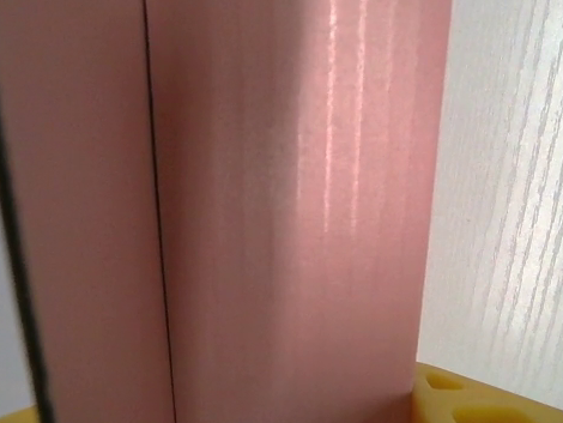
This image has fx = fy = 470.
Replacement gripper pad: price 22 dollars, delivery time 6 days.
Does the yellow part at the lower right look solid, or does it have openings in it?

It has openings in it

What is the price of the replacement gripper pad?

22 dollars

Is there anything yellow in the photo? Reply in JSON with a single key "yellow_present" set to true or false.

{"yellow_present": true}

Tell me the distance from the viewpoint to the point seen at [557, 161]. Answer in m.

Along the camera's viewing axis, the point seen at [557, 161] is 0.160 m out.

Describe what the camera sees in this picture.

A smooth pink surface with dark lines running down its left part fills most of the view, very close to the camera. Behind it on the right is a pale, streaky surface that catches the light. Yellow parts, probably the gripper's fingers, show at the bottom corners.

